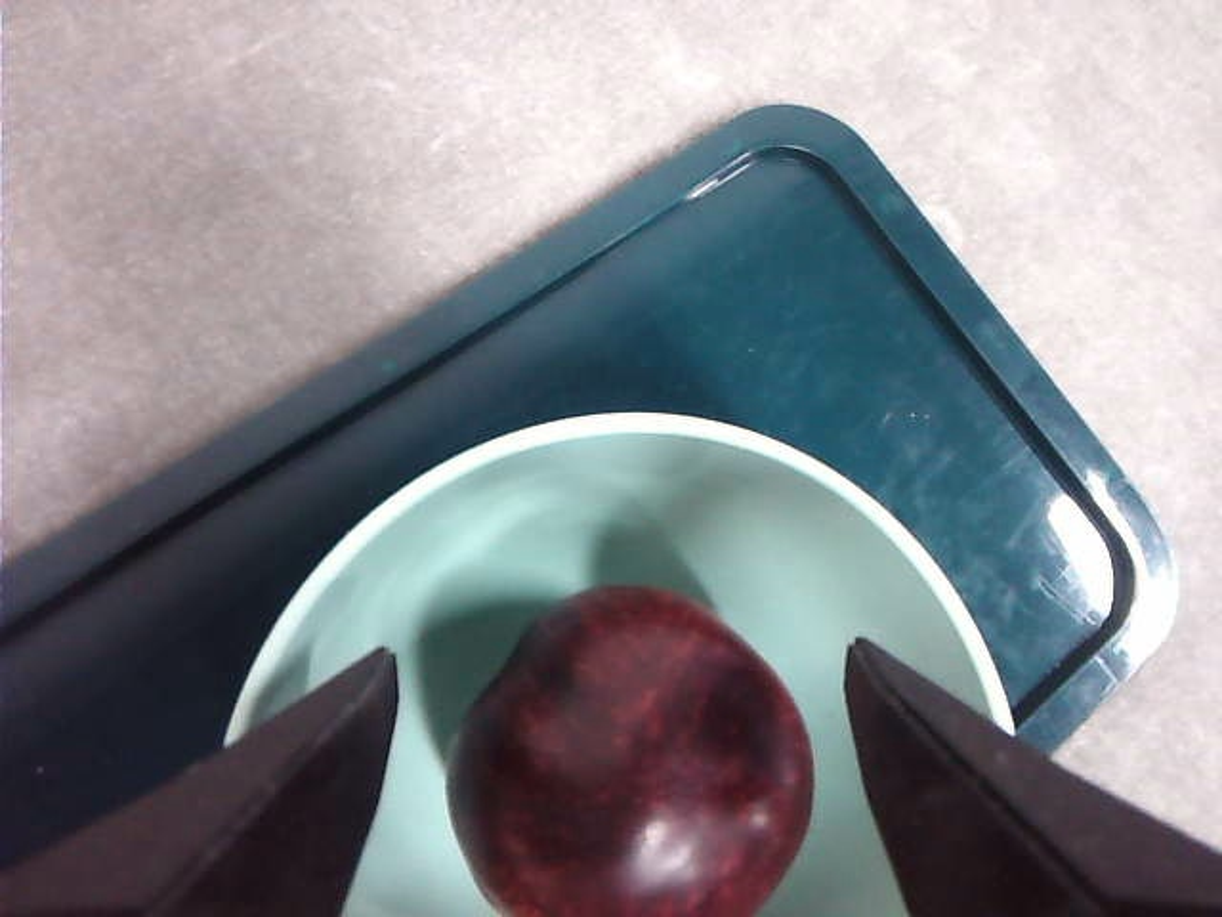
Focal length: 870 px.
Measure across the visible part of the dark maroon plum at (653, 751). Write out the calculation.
Real size ~ 5.6 cm
Edges: (455, 751), (812, 751)
Size in pixels = 812 - 455 = 357 px
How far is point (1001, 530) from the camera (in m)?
0.210
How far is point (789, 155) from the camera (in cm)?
22.0
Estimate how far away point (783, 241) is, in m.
0.216
